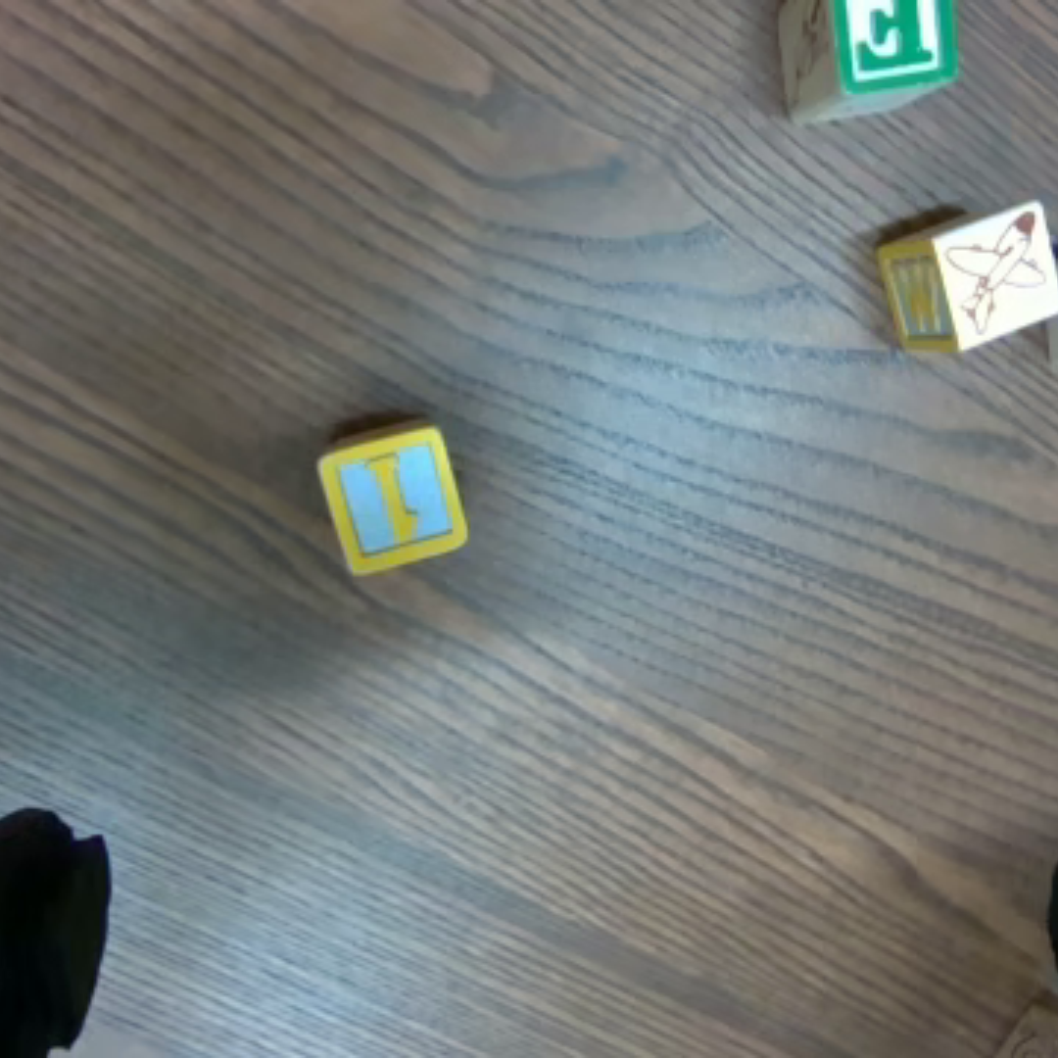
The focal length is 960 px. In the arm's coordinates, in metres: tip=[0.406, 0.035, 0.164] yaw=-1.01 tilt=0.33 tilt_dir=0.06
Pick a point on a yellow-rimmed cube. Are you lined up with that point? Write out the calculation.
Yellow-rimmed cube: pixel (386, 480)
Going straight down, the gripper lands at: (440, 553)
Error right in the image: about -0.013 m
Error up in the image: about 0.024 m
Image right, in the arm's axes = (cos(yaw), sin(yaw)) = (cos(-1.01), sin(-1.01)) = (0.532, -0.847)
Image up, in the arm's axes = (-sin(yaw), cos(yaw)) = (0.847, 0.532)
Move = error right * image right + error up * image up = -0.013 * (0.532, -0.847) + 0.024 * (0.847, 0.532) = (0.013, 0.024) m
Target = tip + move = (0.406, 0.035) + (0.013, 0.024) = (0.419, 0.059) m
Distance to move = sqrt(0.013^2 + 0.024^2) = 0.027 m
Lined up (within 0.02 m)? 0.027 >= 0.02, so no
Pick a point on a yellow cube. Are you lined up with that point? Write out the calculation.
Yellow cube: pixel (968, 277)
Going straight down, the gripper lands at: (440, 553)
Error right in the image: about 0.130 m
Error up in the image: about 0.074 m
Image right, in the arm's axes = (cos(yaw), sin(yaw)) = (cos(-1.01), sin(-1.01)) = (0.532, -0.847)
Image up, in the arm's axes = (-sin(yaw), cos(yaw)) = (0.847, 0.532)
Move = error right * image right + error up * image up = 0.130 * (0.532, -0.847) + 0.074 * (0.847, 0.532) = (0.132, -0.071) m
Target = tip + move = (0.406, 0.035) + (0.132, -0.071) = (0.538, -0.036) m
Distance to move = sqrt(0.132^2 + (-0.071)^2) = 0.150 m
Lined up (within 0.02 m)? 0.150 >= 0.02, so no
